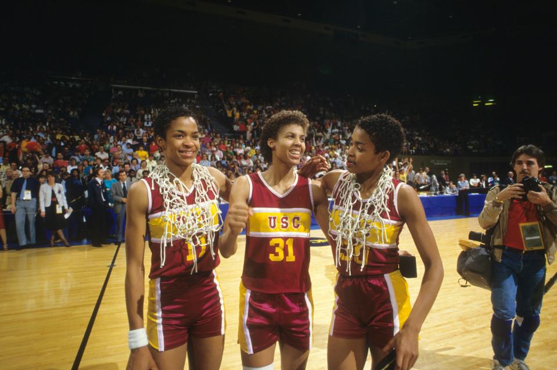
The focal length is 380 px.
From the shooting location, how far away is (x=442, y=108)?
24.3 m

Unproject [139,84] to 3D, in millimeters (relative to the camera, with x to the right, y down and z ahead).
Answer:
(-6152, -4434, 16625)

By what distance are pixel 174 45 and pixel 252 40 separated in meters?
4.28

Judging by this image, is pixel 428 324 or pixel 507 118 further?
pixel 507 118

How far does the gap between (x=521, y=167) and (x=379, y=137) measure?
1718 millimetres

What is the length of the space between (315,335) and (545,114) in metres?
24.0

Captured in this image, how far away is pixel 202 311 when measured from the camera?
199cm

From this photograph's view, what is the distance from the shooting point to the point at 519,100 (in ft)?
74.4

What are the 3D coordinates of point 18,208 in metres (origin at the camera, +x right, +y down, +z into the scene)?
(-5.32, 0.49, 7.71)

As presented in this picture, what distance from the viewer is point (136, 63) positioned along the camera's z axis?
18516 millimetres

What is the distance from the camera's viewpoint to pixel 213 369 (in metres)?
1.98

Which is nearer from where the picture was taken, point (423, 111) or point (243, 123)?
point (243, 123)

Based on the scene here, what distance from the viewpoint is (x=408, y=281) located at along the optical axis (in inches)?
218

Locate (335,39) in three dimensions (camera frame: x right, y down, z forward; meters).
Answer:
(3.32, -8.47, 21.97)

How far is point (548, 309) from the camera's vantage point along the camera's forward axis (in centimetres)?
453

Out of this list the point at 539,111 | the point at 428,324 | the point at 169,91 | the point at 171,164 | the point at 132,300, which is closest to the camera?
the point at 132,300

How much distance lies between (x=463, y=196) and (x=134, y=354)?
43.4 feet

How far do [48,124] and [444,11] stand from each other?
19.3m

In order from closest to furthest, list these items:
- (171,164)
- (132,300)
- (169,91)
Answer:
(132,300) → (171,164) → (169,91)

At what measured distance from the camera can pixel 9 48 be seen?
53.5ft

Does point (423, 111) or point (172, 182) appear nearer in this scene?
point (172, 182)

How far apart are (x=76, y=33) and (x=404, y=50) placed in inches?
755

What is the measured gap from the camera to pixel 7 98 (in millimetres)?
13438
